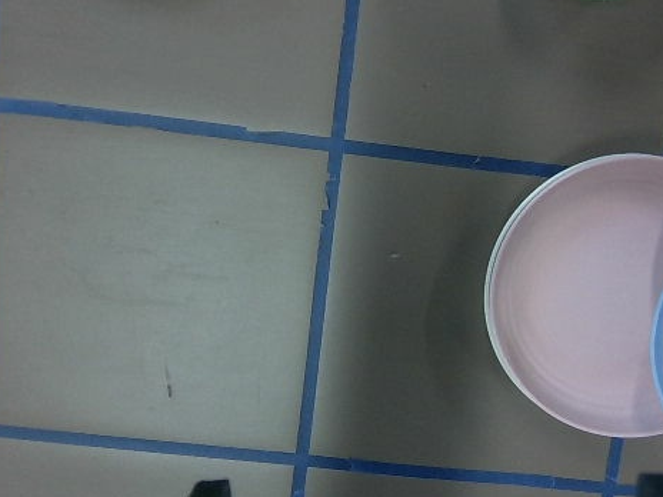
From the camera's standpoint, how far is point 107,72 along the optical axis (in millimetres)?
475

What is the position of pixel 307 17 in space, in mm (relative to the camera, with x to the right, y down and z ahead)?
(-16, -161, 465)

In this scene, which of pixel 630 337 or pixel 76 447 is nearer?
pixel 630 337

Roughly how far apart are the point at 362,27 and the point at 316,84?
5.1 cm

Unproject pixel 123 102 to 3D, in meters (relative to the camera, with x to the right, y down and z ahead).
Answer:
(-0.146, -0.103, 0.478)

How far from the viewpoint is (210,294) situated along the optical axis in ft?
1.627

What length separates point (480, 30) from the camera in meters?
0.461

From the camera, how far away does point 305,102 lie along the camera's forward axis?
1.553 feet

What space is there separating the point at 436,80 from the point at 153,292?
0.257 m

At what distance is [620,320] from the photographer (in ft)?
1.587

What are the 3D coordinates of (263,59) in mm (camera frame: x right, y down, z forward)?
(-47, -133, 470)

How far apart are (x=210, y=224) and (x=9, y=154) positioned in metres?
0.149

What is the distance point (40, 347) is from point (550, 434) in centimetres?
39.2

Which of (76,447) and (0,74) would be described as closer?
(0,74)

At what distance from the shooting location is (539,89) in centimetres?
46.6

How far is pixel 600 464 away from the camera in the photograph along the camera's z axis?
19.91 inches

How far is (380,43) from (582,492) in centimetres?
37.8

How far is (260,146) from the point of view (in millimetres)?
479

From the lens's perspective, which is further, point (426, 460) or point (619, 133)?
point (426, 460)

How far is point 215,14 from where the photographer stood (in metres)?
0.467

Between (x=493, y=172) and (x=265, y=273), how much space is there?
184 mm
